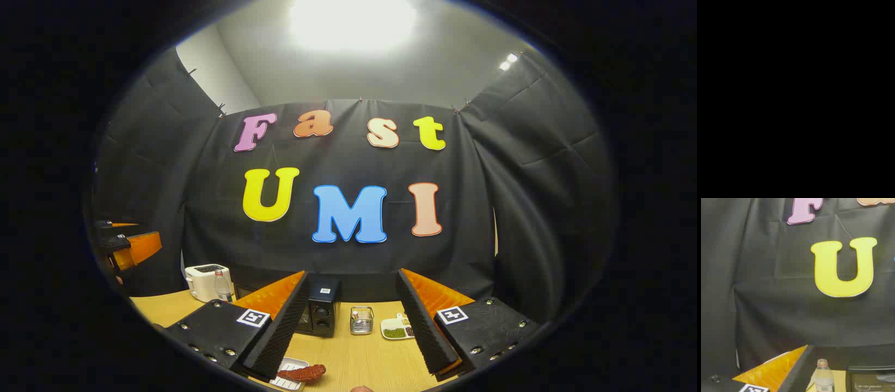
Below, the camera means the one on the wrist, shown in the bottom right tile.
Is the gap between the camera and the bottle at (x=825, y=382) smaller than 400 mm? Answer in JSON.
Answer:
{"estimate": false}
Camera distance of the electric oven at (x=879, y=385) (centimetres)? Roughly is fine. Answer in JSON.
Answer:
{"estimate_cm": 47}
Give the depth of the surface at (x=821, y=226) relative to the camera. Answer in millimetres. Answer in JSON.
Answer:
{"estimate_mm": 985}
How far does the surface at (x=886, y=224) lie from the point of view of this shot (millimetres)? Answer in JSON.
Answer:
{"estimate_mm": 817}
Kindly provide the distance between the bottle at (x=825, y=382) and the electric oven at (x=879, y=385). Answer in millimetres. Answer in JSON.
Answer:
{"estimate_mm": 174}
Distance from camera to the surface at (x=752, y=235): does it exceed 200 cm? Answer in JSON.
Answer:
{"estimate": false}
